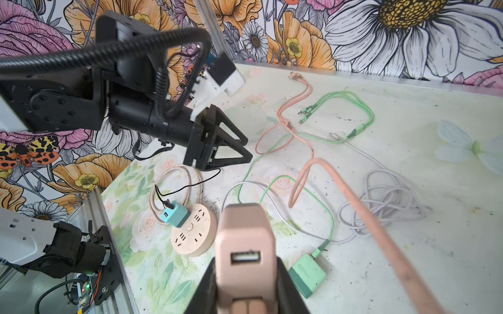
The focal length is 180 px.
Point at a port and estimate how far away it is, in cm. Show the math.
Position in the image: (250, 256)
Endpoints: (231, 258), (260, 256)
Span in the image = √((260 − 231)² + (258 − 256)²) = 29 px
Actual span ≈ 1.2 cm
Distance from the camera = focal length × actual span ÷ span in the image = 180 × 1.2 ÷ 29 = 7.4 cm
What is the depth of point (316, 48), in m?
0.512
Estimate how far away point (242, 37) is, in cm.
68.0
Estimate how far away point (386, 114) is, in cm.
37.1
